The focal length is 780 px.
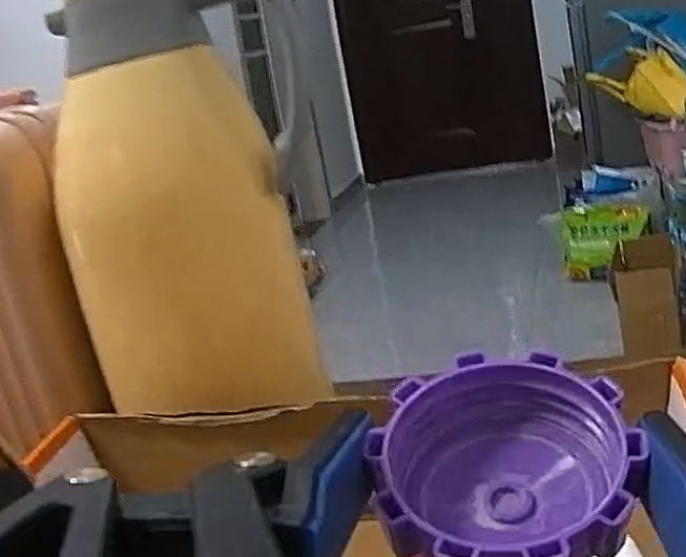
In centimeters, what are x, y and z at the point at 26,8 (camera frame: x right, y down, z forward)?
(-124.6, -98.4, 269.0)

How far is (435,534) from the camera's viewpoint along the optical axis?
118mm

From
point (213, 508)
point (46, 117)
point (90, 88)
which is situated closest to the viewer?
point (213, 508)

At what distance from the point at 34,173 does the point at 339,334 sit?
7.882 feet

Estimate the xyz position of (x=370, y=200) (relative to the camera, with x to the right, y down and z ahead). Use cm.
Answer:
(15.8, -45.8, 460.5)

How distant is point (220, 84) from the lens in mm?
429

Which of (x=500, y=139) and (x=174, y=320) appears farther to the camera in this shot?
(x=500, y=139)

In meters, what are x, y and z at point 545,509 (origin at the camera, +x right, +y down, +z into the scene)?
(0.034, 0.040, 0.129)

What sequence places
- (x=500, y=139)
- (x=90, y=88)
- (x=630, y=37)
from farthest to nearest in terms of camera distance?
(x=500, y=139) → (x=630, y=37) → (x=90, y=88)

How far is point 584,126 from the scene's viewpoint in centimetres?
289.8

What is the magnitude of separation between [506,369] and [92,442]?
13.32 inches

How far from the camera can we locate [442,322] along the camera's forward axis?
2.725m

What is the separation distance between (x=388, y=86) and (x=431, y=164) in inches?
21.26

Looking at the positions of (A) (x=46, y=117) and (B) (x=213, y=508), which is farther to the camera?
(A) (x=46, y=117)

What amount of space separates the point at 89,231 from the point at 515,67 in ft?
13.948

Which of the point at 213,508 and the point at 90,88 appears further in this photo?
the point at 90,88

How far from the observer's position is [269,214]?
445 mm

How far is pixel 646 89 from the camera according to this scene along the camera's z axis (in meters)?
2.344

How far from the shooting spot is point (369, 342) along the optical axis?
2715 millimetres

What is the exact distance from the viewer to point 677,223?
2272 millimetres

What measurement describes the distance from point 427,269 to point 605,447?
316.1cm

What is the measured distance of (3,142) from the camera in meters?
0.441

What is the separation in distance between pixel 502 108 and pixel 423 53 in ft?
1.884
